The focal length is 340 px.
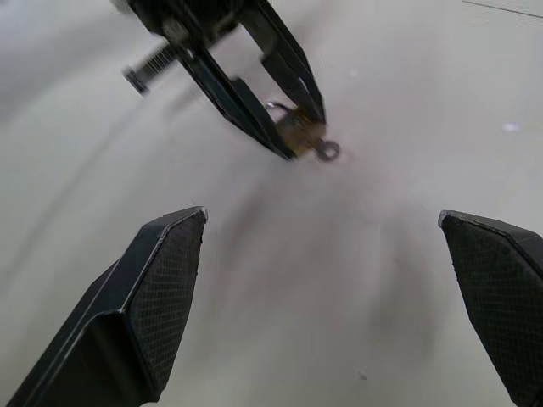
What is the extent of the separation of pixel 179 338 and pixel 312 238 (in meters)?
0.087

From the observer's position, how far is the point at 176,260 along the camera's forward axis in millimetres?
78

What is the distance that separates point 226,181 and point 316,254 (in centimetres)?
6.0

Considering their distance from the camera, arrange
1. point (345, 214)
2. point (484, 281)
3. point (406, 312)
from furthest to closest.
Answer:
point (345, 214) > point (406, 312) > point (484, 281)

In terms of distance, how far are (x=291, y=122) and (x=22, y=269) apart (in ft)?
0.529

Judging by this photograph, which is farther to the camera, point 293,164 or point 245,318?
point 293,164

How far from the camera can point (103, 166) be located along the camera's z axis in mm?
199

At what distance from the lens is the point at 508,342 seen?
70 millimetres

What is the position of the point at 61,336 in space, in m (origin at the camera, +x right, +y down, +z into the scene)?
(-0.035, 0.022, 0.056)

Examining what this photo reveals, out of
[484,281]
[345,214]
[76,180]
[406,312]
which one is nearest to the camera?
[484,281]

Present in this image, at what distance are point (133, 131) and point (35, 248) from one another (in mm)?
86

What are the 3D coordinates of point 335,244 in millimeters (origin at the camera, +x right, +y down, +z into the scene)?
(30, 18, 148)

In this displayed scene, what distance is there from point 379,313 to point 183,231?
0.273ft

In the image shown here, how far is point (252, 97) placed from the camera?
157 millimetres

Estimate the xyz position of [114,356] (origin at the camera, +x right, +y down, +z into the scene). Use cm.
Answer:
(-2.8, 2.8, 6.0)

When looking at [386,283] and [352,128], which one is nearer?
[386,283]

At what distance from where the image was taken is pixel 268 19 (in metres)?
0.158

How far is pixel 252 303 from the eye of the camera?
0.437ft

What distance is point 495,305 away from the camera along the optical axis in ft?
0.246

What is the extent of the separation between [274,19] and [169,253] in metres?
0.132

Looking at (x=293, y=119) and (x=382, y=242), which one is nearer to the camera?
(x=382, y=242)

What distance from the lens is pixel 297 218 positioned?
158 millimetres

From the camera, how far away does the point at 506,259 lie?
73 mm
